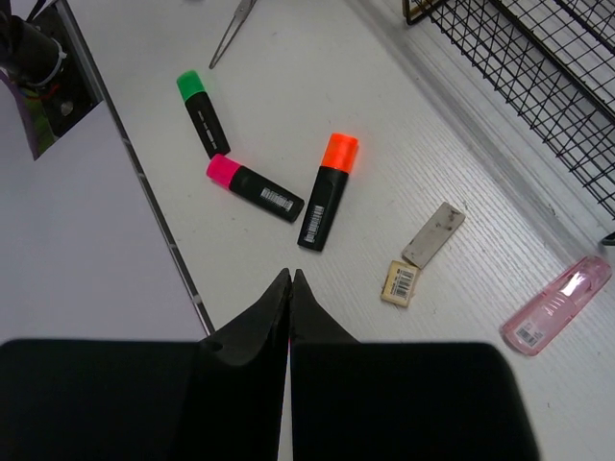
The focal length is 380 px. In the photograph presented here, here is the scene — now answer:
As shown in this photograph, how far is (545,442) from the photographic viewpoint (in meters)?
0.258

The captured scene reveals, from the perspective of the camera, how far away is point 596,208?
0.896ft

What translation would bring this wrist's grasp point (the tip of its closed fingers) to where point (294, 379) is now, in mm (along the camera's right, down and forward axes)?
(5, -4, -117)

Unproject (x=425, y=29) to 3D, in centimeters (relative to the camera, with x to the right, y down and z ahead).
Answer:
(10.7, -18.9, 34.1)

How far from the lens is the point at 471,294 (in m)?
0.290

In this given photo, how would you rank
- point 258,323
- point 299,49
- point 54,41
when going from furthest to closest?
point 54,41 > point 299,49 > point 258,323

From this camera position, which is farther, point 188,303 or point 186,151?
point 186,151

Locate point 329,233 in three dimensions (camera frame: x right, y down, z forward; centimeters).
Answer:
(1.9, -0.2, 33.6)

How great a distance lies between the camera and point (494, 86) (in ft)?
1.020

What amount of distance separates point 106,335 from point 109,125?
0.245m

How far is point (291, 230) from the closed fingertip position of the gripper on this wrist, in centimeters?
20.0

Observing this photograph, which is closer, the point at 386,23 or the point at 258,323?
the point at 258,323

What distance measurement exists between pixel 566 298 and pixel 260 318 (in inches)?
9.99

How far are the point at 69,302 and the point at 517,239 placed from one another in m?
0.457

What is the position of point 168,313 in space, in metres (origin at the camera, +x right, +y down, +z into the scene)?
(-0.139, 0.077, 0.376)

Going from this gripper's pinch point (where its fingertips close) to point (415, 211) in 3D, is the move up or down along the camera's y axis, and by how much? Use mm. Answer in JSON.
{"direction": "up", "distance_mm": 37}

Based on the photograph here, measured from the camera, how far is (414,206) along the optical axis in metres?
0.316

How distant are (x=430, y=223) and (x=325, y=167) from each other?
10.1cm

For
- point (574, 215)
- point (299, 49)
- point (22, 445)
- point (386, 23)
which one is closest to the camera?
point (22, 445)

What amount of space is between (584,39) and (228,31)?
336 millimetres

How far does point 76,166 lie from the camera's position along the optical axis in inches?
17.91

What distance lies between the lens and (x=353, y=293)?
32.0 cm

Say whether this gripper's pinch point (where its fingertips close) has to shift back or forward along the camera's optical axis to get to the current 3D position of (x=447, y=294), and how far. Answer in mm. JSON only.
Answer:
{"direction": "forward", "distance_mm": 146}

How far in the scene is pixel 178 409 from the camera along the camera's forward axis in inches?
1.24

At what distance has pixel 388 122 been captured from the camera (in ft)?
1.103

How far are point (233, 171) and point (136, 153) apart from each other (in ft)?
0.470

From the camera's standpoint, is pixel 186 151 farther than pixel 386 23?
Yes
